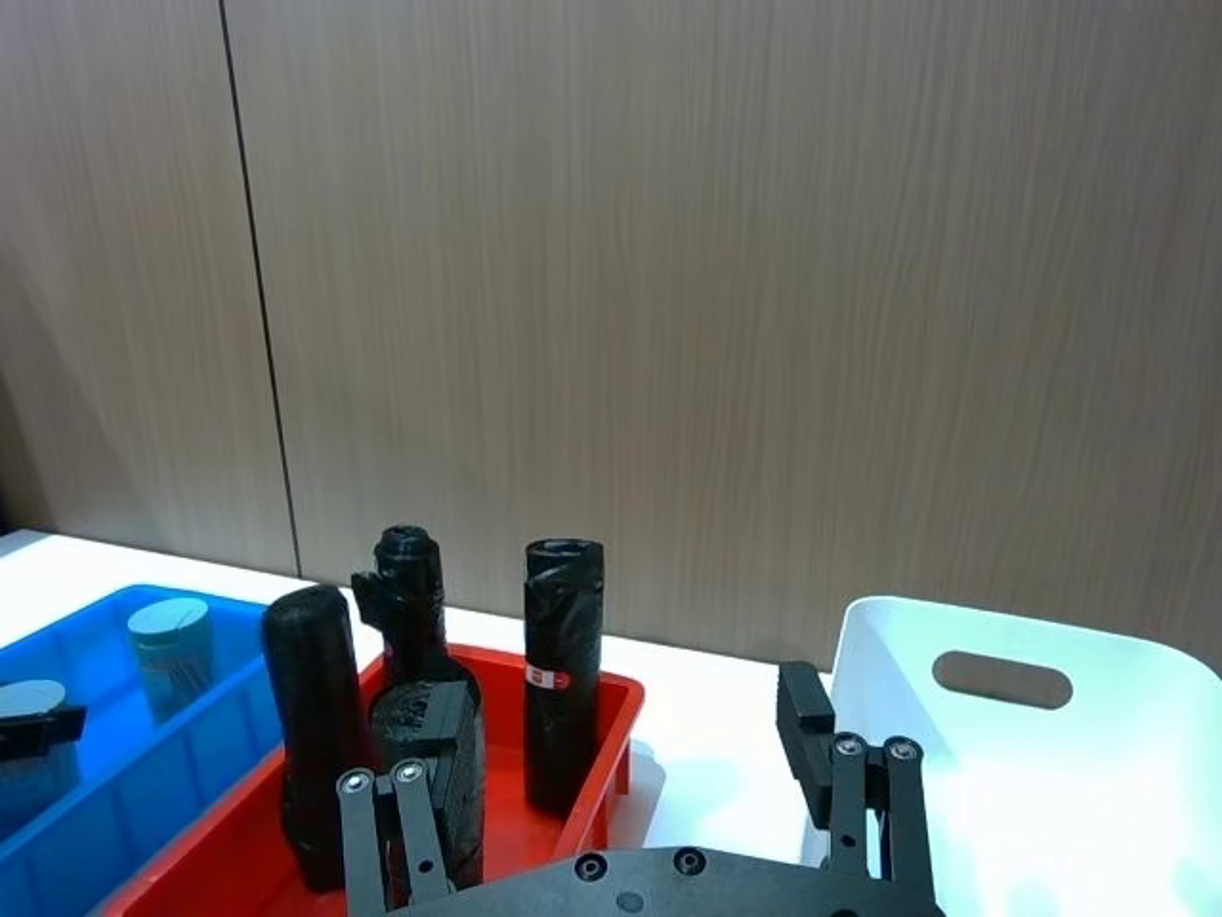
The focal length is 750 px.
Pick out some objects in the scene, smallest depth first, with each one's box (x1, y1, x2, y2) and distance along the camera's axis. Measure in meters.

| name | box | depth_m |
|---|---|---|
| black cylinder | [262, 586, 370, 892] | 0.356 |
| red plastic bin | [103, 646, 643, 917] | 0.367 |
| blue plastic bin | [0, 585, 281, 917] | 0.402 |
| black cylinder | [525, 539, 603, 814] | 0.418 |
| black wrapped bottle | [351, 525, 487, 888] | 0.445 |
| black cylinder | [351, 525, 479, 707] | 0.445 |
| white plastic bin | [832, 598, 1222, 917] | 0.450 |

